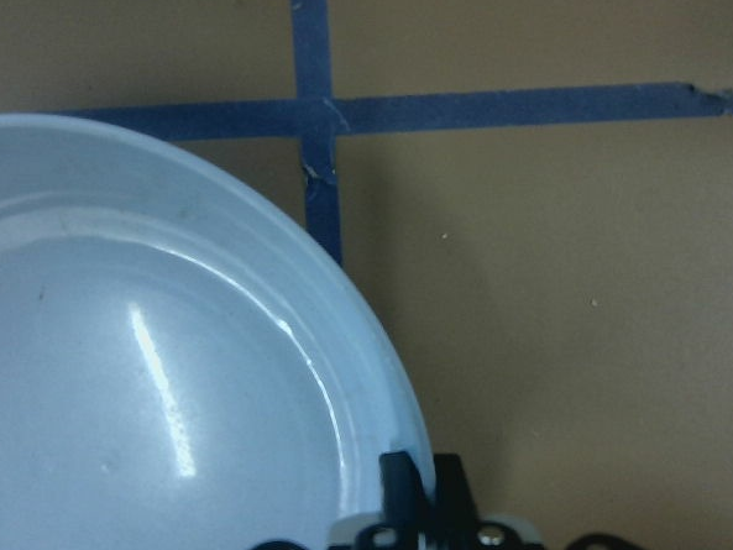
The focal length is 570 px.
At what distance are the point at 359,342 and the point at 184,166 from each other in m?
0.065

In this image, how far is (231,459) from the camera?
169 millimetres

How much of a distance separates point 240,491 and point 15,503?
0.066 meters

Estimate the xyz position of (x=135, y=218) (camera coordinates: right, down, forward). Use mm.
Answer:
(-61, -15, 153)

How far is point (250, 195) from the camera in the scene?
0.155 metres

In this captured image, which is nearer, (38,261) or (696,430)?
(38,261)

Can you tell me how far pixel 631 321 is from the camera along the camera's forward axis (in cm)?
17.0

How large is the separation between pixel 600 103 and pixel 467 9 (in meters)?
0.045

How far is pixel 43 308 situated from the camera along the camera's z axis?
0.521 feet

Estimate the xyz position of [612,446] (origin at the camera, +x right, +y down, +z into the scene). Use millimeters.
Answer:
(78, 54, 177)

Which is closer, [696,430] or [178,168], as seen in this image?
[178,168]

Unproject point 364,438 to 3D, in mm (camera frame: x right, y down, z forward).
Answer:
(-1, 46, 162)

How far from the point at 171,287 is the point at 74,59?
0.223 feet

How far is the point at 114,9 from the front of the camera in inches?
6.17

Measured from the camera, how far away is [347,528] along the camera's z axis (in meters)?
0.138

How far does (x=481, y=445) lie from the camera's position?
178mm

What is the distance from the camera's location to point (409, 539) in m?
0.114

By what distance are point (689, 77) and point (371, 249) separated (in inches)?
3.97

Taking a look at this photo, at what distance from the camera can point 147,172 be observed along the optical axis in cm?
14.9

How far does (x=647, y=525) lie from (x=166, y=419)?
0.510 feet

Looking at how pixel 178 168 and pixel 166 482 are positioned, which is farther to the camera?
pixel 166 482
